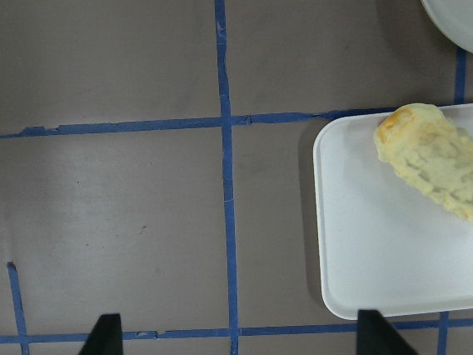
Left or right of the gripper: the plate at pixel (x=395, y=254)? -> right
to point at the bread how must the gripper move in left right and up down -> right by 19.0 cm, up by 6.7 cm
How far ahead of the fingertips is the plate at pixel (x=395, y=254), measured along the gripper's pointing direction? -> 25.6 cm
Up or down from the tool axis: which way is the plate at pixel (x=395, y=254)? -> down
